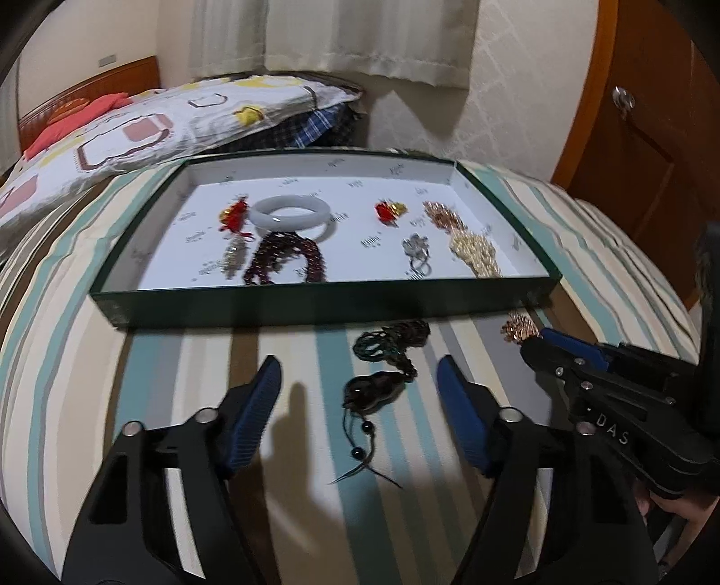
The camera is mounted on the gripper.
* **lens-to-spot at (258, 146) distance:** 66 centimeters.
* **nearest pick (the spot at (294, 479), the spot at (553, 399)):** The spot at (294, 479).
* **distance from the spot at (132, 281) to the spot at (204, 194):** 14 centimeters.
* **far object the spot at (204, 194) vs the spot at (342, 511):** The spot at (204, 194).
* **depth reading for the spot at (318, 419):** 12 centimeters.
